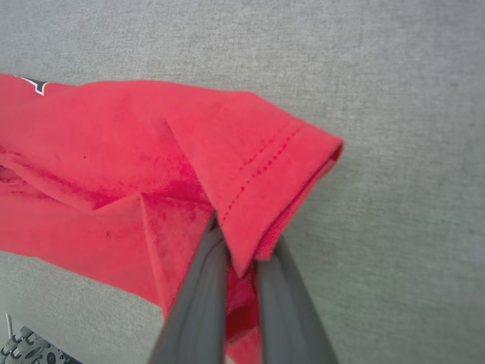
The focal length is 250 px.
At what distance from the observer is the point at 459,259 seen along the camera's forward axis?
11.0 centimetres

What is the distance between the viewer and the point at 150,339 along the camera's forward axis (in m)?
0.16

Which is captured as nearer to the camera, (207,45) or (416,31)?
(416,31)

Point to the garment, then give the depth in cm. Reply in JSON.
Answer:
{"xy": [92, 141], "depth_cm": 17.0}

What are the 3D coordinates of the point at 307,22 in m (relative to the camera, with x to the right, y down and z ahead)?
(0.038, -0.094, 0.143)

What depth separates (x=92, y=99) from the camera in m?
0.17

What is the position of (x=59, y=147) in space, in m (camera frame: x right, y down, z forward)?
(-0.138, -0.026, 0.181)

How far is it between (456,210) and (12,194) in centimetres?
30.6

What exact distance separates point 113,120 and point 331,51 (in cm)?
14.1

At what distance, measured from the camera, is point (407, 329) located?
114mm

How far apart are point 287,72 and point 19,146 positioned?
22.4cm

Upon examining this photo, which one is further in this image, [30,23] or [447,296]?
[30,23]

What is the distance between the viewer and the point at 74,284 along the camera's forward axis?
184mm

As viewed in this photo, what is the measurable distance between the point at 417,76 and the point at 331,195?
7.4cm

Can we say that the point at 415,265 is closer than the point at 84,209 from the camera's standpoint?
Yes

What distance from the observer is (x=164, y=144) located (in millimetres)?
147

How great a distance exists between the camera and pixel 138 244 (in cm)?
16.1

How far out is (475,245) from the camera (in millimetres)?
109
